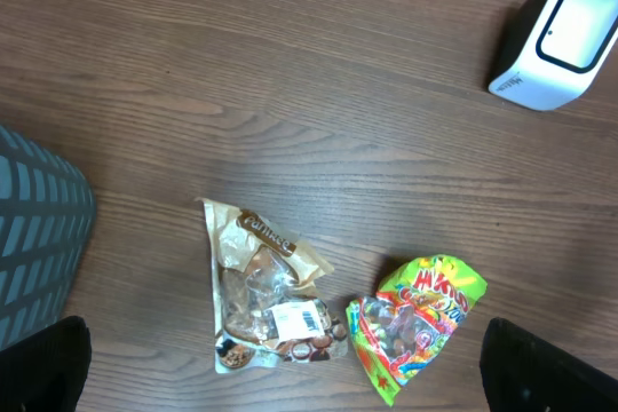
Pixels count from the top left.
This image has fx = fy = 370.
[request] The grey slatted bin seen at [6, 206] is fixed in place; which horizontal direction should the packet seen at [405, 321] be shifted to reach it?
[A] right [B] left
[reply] [B]
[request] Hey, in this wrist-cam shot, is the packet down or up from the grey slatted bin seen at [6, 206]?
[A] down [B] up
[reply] [A]
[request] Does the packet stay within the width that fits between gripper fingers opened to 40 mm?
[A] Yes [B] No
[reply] [B]
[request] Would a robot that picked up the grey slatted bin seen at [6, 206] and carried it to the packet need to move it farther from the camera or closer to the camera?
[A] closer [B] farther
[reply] [B]
